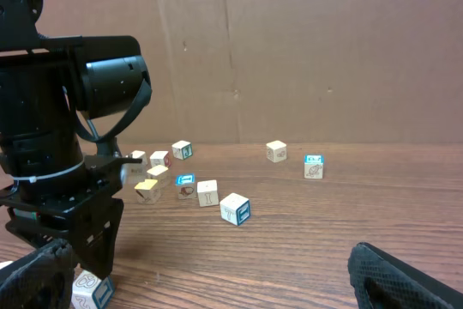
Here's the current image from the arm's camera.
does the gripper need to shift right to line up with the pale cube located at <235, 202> yep
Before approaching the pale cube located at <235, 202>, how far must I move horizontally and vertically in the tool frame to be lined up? 0.024 m right, then 0.154 m down
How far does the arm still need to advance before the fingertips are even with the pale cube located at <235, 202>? approximately 0.255 m
